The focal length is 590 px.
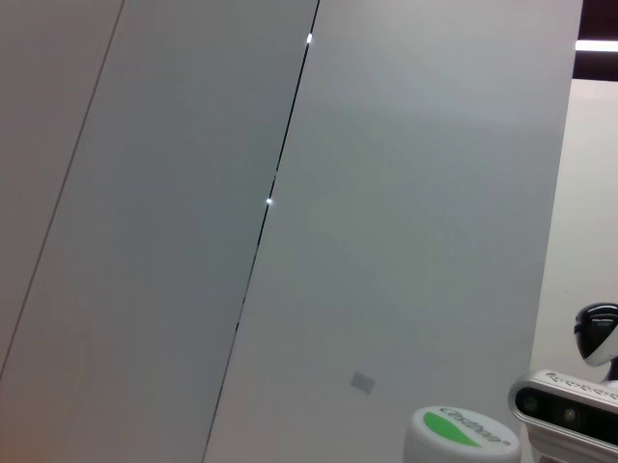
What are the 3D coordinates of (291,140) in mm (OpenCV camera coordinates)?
(-18, -148, 925)

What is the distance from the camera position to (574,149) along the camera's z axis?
9.248ft

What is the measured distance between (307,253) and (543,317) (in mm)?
2038

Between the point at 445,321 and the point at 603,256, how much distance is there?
211.9cm

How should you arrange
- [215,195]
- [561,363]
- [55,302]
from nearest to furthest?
[55,302], [215,195], [561,363]

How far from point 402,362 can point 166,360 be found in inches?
12.19

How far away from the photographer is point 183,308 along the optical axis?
729 millimetres

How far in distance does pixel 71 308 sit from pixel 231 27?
1.289ft

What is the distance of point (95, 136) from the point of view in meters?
0.54

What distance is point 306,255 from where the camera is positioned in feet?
2.86

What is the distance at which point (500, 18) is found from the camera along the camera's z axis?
0.89 m

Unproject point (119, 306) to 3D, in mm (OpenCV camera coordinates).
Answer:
(-189, 74, 611)

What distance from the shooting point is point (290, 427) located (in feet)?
2.66

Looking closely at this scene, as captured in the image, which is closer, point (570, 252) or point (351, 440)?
point (351, 440)

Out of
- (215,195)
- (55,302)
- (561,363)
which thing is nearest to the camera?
(55,302)

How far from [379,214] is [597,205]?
2173 millimetres

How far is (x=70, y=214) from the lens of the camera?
20.69 inches

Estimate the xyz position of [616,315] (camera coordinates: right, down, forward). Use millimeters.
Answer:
(1001, 261, 1897)

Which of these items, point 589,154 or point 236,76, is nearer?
point 236,76

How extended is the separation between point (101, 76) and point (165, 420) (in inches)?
16.52

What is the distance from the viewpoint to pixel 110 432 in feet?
2.07

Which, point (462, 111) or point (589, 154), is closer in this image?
point (462, 111)

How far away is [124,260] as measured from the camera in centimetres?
60.6
